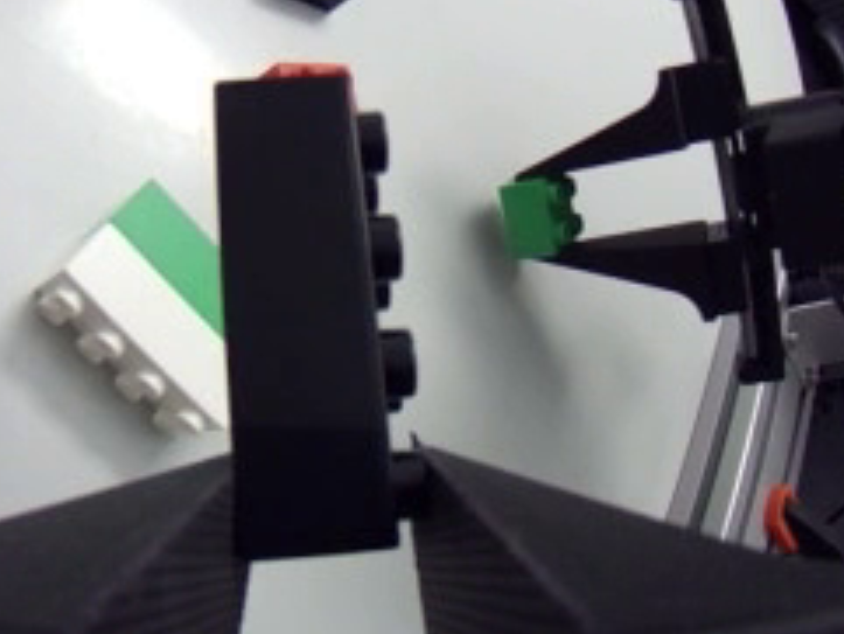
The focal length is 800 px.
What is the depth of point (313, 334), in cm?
11.0
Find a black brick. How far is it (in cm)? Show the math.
Location: (306, 281)
Endpoints: (303, 67), (330, 553)
Size in the image = √((330 − 303)² + (553 − 67)²) = 487 px
Real size ≈ 7.1 cm
Depth = focal length × real size ÷ size in the image = 800 × 7.1 ÷ 487 = 11.7 cm
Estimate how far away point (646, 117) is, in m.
0.28
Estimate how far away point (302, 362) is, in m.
0.11
